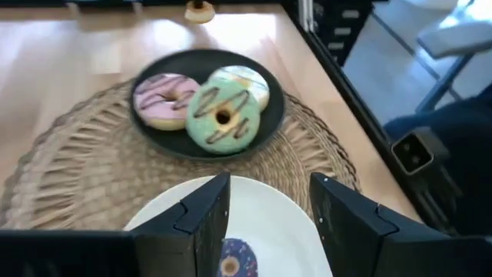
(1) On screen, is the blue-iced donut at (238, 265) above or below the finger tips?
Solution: below
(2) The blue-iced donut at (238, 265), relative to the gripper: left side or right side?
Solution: left
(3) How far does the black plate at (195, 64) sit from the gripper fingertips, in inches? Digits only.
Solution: 12
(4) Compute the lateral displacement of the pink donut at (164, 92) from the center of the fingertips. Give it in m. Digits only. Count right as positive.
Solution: -0.11
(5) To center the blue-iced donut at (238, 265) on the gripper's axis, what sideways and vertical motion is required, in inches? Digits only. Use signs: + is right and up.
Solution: (-1, -5)
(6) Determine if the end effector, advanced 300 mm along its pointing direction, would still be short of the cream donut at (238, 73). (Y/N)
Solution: N
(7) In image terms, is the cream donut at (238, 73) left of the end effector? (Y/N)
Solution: Y
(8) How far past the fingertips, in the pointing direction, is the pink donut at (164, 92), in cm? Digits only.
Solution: 21
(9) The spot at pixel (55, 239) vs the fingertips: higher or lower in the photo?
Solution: lower
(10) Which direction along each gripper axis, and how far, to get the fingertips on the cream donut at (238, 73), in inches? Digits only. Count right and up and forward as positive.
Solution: (-1, 1, 10)
